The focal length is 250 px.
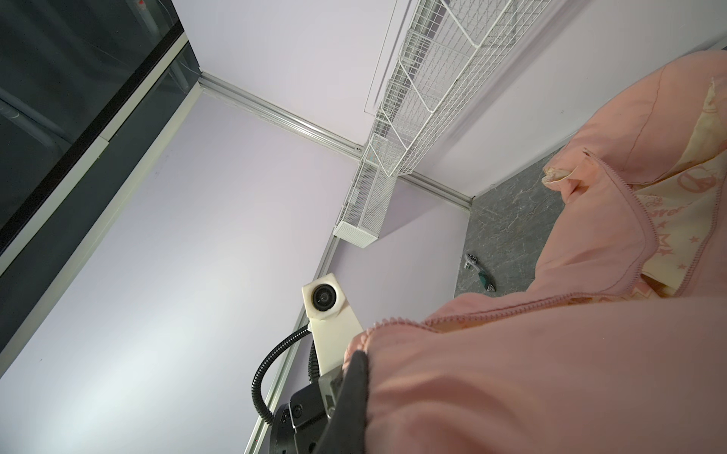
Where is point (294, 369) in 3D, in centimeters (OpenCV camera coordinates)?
(-18.0, 34.9, 63.1)

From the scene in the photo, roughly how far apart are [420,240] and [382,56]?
496 mm

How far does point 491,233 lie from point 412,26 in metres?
0.489

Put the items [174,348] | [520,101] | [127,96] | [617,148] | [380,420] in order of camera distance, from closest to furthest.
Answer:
[380,420] → [617,148] → [520,101] → [174,348] → [127,96]

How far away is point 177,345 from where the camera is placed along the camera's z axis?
1.956 feet

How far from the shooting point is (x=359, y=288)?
28.75 inches

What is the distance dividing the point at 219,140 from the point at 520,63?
2.548 feet

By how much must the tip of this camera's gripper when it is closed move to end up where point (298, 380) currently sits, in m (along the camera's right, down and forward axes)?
(-0.167, 0.323, 0.532)

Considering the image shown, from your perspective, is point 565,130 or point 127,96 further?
point 127,96

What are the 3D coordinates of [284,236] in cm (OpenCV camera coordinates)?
(-23.0, 4.6, 71.6)

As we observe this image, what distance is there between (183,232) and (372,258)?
0.514 m

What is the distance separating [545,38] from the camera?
43.2 cm

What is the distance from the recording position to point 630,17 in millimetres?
368

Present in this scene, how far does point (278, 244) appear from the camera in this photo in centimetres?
70.7

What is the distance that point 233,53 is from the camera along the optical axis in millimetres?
673

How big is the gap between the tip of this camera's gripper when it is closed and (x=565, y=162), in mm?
495

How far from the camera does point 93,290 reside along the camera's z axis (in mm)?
592

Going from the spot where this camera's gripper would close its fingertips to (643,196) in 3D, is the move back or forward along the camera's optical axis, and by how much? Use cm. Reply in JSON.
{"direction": "forward", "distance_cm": 26.8}

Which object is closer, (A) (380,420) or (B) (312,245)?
(A) (380,420)

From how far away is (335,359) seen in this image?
20.4 cm

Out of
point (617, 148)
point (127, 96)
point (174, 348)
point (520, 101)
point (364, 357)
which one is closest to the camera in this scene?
point (364, 357)

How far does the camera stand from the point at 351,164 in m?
0.823

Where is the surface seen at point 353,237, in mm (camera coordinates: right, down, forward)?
(-35, 46, 690)

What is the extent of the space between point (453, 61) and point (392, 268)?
515 millimetres

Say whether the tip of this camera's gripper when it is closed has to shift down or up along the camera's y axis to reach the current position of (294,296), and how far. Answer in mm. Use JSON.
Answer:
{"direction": "down", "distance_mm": 143}

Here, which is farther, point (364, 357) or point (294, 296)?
point (294, 296)

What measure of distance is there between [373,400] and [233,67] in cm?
87.0
